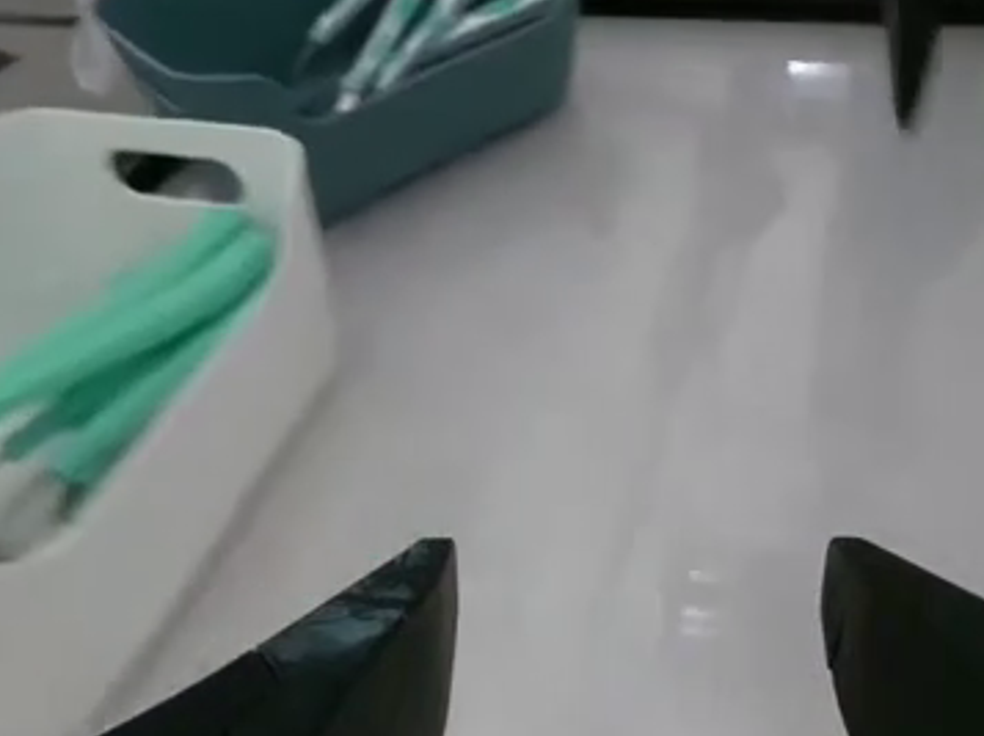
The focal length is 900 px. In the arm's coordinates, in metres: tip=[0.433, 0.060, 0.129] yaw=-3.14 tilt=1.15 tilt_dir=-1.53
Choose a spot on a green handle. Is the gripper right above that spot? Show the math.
Green handle: at (139, 321)
Where the gripper would land: below the picture
Error right in the picture ≈ -0.151 m
Error up in the picture ≈ 0.164 m
Picture right, in the arm's axes = (cos(yaw), sin(yaw)) = (cos(-3.14), sin(-3.14)) = (-1.000, -0.002)
Picture up, in the arm's axes = (-sin(yaw), cos(yaw)) = (0.002, -1.000)
Move = error right * picture right + error up * picture up = -0.151 * (-1.000, -0.002) + 0.164 * (0.002, -1.000) = (0.151, -0.164) m
New position = tip + move = (0.433, 0.060) + (0.151, -0.164) = (0.584, -0.104) m
Length of the move = sqrt(0.151^2 + (-0.164)^2) = 0.223 m
Lined up (within 0.02 m)? 0.223 >= 0.02, so no
